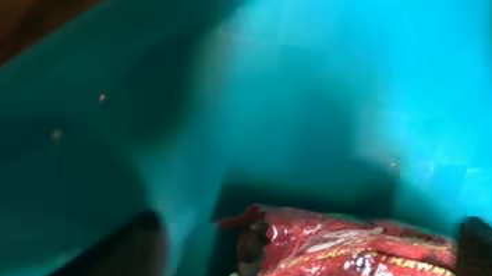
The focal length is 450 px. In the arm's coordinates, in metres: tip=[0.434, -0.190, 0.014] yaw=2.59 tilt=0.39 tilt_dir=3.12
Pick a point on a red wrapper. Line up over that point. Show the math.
Red wrapper: at (351, 266)
Going straight down, the gripper lands at: (305, 230)
Error right in the image ≈ 0.009 m
Error up in the image ≈ -0.006 m
Image right, in the arm's axes = (cos(yaw), sin(yaw)) = (cos(2.59), sin(2.59)) = (-0.852, 0.524)
Image up, in the arm's axes = (-sin(yaw), cos(yaw)) = (-0.524, -0.852)
Move = error right × image right + error up × image up = 0.009 × (-0.852, 0.524) + (-0.006) × (-0.524, -0.852) = (-0.005, 0.010) m
New position = tip + move = (0.434, -0.190) + (-0.005, 0.010) = (0.429, -0.180) m
Length of the move = √((-0.005)² + 0.010²) = 0.011 m
Lined up to begin with (within 0.02 m)? 0.011 < 0.02, so yes
